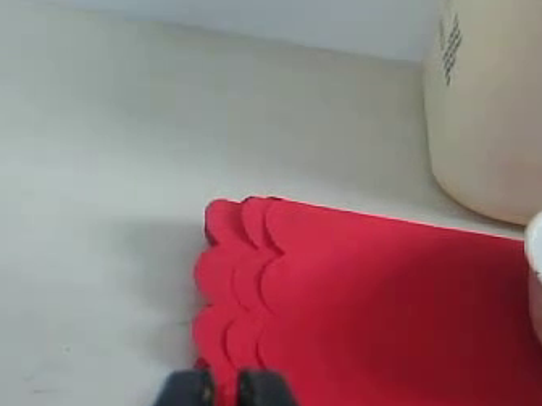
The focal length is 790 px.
Operator: Estimate depth: the point at (218, 381). I need it in inches.
Robot: 13.5 inches.
Operator: Estimate depth: the point at (54, 285). I need it in inches.
Robot: 15.0 inches.
Operator: Estimate depth: the point at (308, 173). I need it in inches.
Robot: 20.0 inches.
Operator: Estimate depth: the point at (513, 377). I need it in inches.
Robot: 14.8 inches.
Operator: Estimate depth: the point at (149, 70). I need it in inches.
Robot: 23.2 inches.
Operator: Estimate depth: the point at (441, 218). I need it in inches.
Robot: 19.3 inches.
Operator: how far away is the point at (28, 10) from the camera in this shot
I need it in inches.
Robot: 25.2 inches.
